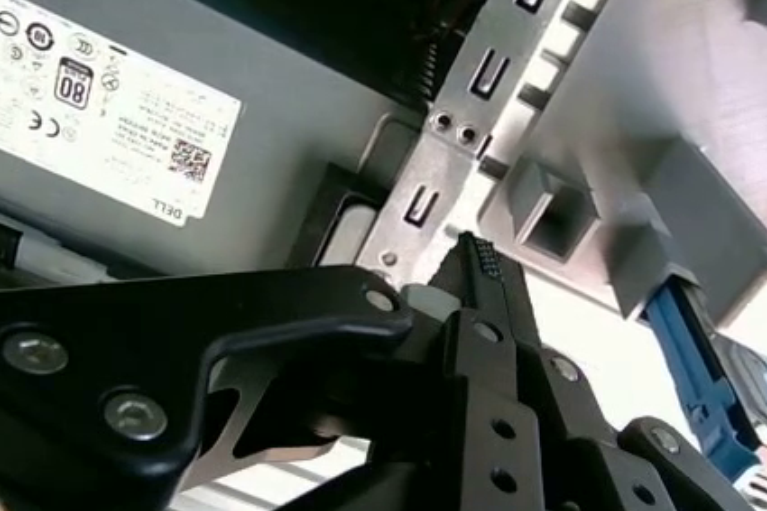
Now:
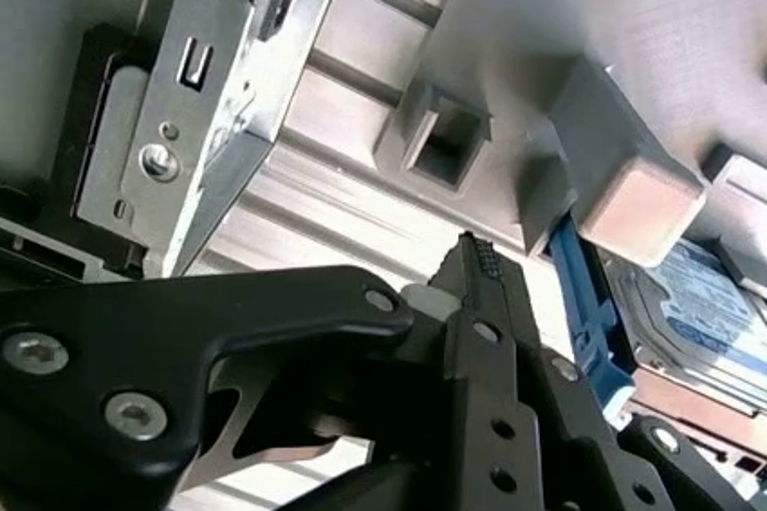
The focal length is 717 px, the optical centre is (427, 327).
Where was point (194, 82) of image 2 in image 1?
[416, 219]
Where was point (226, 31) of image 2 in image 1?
[451, 180]
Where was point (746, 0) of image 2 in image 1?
out of view
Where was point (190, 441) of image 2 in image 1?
on the gripper
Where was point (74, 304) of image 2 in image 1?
on the gripper
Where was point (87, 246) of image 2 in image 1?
hidden
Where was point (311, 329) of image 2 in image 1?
on the gripper
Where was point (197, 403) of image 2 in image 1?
on the gripper
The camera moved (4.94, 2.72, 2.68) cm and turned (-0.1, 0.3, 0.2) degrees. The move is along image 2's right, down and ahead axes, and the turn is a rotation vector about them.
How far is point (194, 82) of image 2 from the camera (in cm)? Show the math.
In image 1: (416, 219)
Lens distortion: small
Without the rotation = (416, 219) rotated by (0.1, -0.3, -0.2) degrees = (412, 218)
Shift in x = 412 - 194 = 218 px
Pixels from centre = 412 - 427 = -15 px
Depth = (focal length · move right - pixels from centre · move ahead) / shift = (717 · 4.94 - (-15) · 2.68) / 218 = (3541.98 - (-40.2)) / 218 = 3582.18 / 218 = 16.4 cm
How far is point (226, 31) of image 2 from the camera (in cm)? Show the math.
In image 1: (451, 180)
Lens distortion: small
Without the rotation = (451, 180) rotated by (0.1, -0.3, -0.2) degrees = (447, 179)
Shift in x = 447 - 226 = 221 px
Pixels from centre = 447 - 427 = 20 px
Depth = (focal length · move right - pixels from centre · move ahead) / shift = (717 · 4.94 - 20 · 2.68) / 221 = (3541.98 - 53.6) / 221 = 3488.38 / 221 = 15.8 cm
